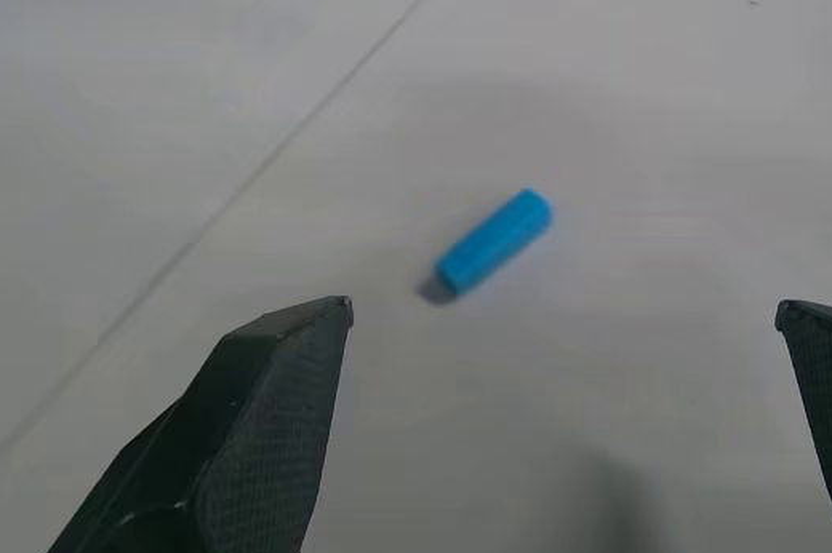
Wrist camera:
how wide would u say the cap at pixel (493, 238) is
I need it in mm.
12
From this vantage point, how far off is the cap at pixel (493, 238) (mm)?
154
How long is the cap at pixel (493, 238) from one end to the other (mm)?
33
